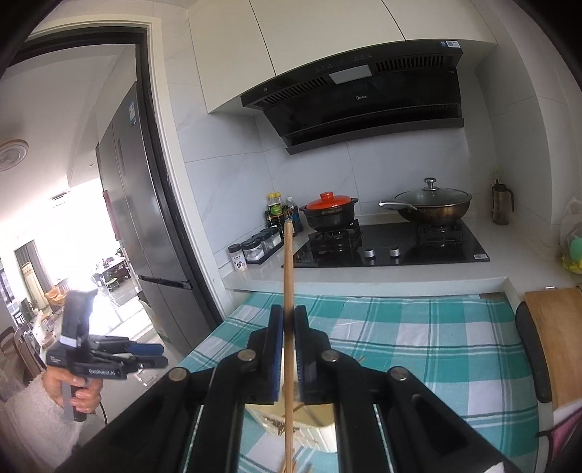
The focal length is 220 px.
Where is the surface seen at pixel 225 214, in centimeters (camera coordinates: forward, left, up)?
(95.5, 26.9, 16.2)

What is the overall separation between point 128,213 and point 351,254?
4.095 ft

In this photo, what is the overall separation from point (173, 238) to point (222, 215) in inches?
9.45

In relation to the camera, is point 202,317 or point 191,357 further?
point 202,317

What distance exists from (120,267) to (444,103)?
6.142 m

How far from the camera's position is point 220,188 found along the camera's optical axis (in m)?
0.932

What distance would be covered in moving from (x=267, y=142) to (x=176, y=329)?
137.4cm

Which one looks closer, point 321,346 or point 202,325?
point 321,346

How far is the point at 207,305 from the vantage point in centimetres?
92.9

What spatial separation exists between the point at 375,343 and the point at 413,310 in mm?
148

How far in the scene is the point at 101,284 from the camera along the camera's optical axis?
4034mm

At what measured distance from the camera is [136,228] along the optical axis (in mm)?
1087

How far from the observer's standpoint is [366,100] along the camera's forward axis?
72.2 centimetres

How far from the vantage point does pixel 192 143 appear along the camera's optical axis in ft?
2.576

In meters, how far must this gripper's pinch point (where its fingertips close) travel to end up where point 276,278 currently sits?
0.668

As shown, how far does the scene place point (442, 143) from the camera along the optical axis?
0.757 meters

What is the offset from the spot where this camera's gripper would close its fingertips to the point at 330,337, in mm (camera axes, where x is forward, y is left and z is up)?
(393, -107, -177)

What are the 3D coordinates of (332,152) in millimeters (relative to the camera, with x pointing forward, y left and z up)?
(1048, -235, 508)

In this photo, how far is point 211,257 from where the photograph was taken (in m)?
0.873

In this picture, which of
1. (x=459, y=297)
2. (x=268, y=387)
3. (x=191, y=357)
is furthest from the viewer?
(x=191, y=357)

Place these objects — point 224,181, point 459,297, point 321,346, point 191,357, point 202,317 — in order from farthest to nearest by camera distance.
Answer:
point 202,317 → point 224,181 → point 191,357 → point 459,297 → point 321,346

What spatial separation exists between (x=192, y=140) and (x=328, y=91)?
1.974ft

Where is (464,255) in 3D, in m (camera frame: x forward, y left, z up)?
(0.543, -0.564, -0.012)

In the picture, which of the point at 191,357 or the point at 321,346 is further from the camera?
the point at 191,357

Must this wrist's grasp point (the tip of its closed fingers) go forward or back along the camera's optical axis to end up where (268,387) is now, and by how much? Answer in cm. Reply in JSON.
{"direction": "back", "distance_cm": 6.2}

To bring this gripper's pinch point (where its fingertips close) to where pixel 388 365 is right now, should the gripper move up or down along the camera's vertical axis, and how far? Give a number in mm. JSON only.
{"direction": "down", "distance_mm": 200}

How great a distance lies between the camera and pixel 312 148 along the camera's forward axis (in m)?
1.012
